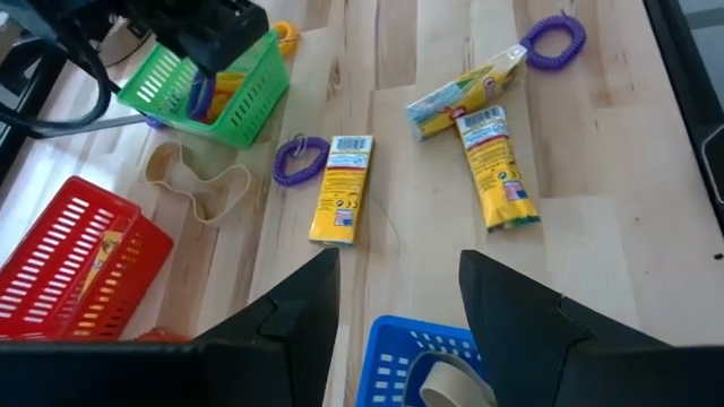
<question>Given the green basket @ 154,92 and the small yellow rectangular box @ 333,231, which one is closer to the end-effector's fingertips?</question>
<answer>small yellow rectangular box</answer>
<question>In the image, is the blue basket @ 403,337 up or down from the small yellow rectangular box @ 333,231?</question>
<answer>down</answer>
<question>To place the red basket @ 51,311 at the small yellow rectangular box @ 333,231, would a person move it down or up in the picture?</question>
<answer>up</answer>
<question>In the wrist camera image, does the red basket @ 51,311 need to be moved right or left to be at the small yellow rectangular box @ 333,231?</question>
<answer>right</answer>
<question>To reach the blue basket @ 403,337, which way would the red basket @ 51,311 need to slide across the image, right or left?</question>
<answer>right</answer>
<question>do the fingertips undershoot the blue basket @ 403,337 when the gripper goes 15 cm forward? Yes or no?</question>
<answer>no</answer>
